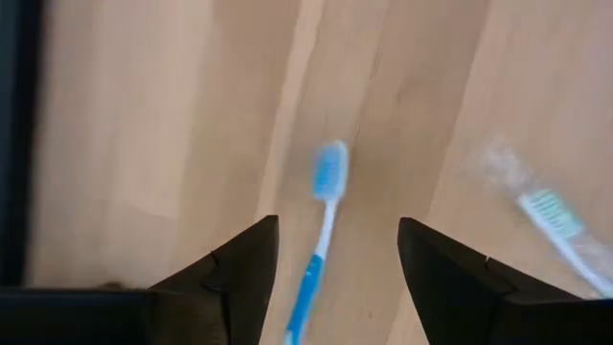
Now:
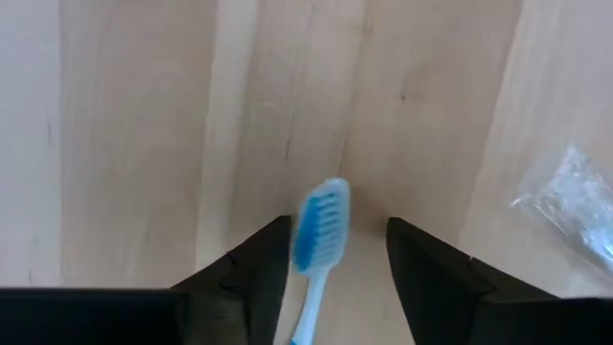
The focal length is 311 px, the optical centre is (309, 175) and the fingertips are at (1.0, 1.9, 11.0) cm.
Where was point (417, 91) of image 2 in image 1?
[407, 95]
